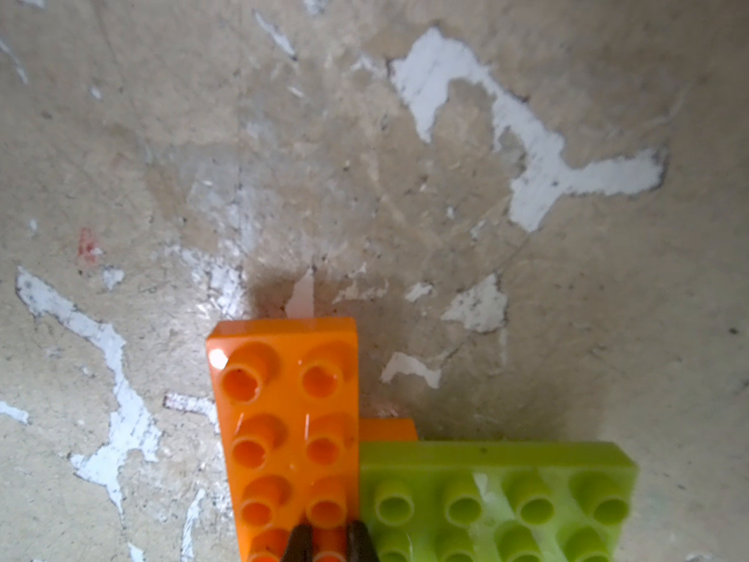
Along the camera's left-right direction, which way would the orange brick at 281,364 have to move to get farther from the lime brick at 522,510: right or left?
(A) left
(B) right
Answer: (A)
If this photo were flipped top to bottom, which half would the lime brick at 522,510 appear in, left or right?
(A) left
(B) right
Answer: (B)
